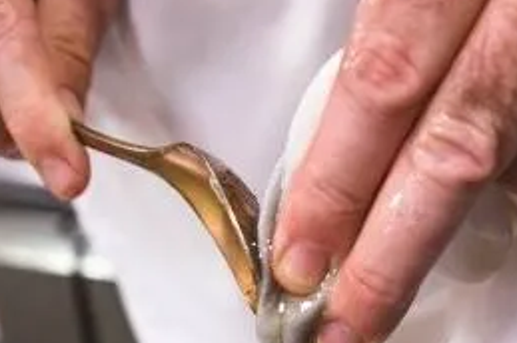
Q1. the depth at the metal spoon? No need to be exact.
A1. About 22 inches

